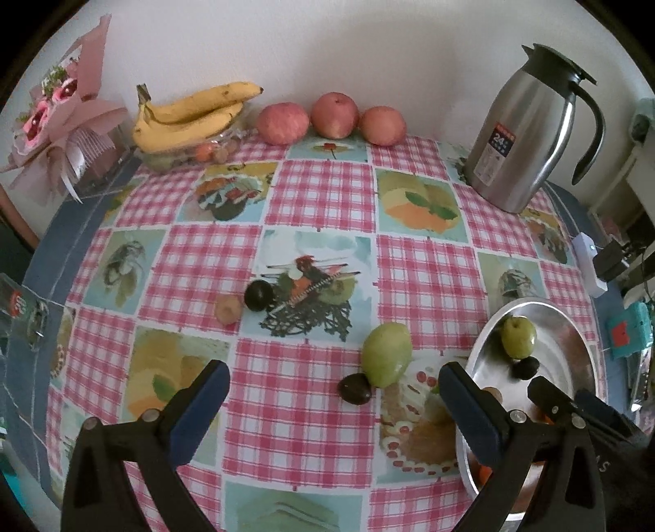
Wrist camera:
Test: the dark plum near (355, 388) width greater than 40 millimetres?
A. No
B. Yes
A

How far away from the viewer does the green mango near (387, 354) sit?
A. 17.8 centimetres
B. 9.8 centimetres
A

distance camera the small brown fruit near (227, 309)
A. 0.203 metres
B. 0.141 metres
A

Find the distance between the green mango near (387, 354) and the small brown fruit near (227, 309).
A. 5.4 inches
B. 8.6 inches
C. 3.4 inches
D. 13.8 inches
A

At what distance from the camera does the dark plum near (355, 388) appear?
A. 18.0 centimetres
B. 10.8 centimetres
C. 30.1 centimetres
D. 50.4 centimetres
A

